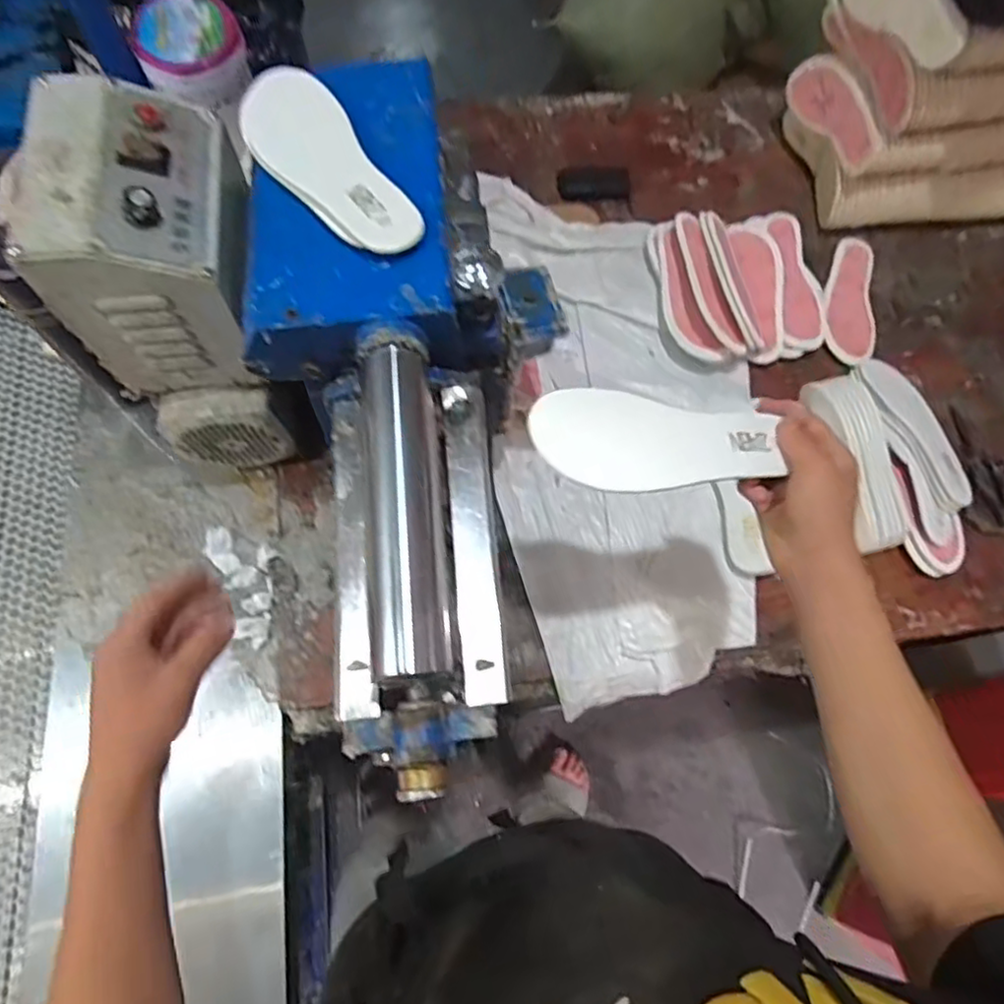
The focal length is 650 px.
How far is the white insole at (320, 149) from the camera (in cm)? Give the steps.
Opposite edges: (263, 72), (396, 254)
Actual size ~ 18.6 cm
Size in pixels = sqrt((396 - 263)**2 + (254 - 72)**2) = 225 px
Distance from the camera = focal length * actual size / size in pixels = 650 * 18.6 / 225 = 53.7 cm
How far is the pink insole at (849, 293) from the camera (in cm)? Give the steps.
Opposite edges: (847, 237), (851, 366)
Actual size ~ 18.4 cm
Size in pixels = sqrt((851 - 847)**2 + (366 - 237)**2) = 129 px
Distance from the camera = focal length * actual size / size in pixels = 650 * 18.4 / 129 = 92.7 cm
